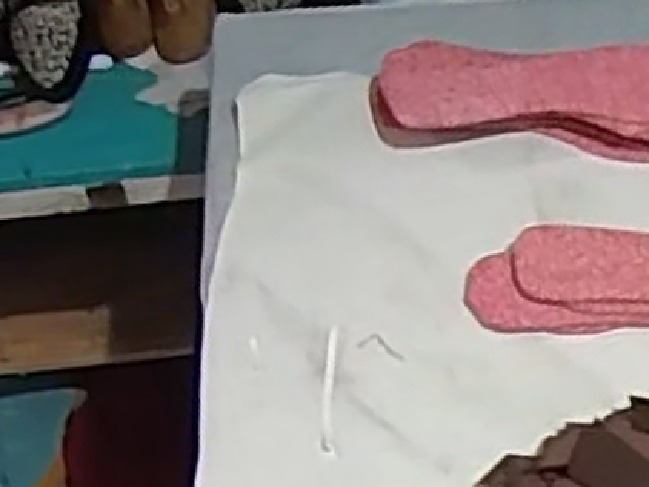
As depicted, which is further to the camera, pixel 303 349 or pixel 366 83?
pixel 366 83

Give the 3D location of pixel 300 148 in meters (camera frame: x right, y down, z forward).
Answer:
(-0.017, -0.067, 0.869)

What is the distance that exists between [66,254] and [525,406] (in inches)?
39.65

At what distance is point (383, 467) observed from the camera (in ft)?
2.223

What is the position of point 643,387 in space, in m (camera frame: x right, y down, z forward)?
(0.181, 0.082, 0.694)

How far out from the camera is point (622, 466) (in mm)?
623

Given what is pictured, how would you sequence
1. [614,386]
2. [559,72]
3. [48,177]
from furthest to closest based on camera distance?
1. [48,177]
2. [559,72]
3. [614,386]

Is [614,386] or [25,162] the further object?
[25,162]

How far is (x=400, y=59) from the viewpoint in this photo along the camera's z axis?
869 mm

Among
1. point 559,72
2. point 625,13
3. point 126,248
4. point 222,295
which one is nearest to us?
point 222,295

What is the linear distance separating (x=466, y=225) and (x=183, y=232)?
0.784 metres

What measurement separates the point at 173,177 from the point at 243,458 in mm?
485

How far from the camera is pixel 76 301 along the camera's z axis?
1.619 m

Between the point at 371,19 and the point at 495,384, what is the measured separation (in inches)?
15.40

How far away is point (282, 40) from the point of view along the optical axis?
98.4 centimetres

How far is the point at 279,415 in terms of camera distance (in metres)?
0.704

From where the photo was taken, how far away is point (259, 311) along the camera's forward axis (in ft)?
2.534

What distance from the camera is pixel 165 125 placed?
115.7cm

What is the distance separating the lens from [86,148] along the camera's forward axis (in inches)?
45.00

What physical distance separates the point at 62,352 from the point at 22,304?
143 millimetres

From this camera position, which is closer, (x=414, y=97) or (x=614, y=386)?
(x=614, y=386)

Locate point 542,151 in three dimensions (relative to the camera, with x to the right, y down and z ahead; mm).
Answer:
(154, -65, 871)

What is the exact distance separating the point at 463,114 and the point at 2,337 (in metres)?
0.866
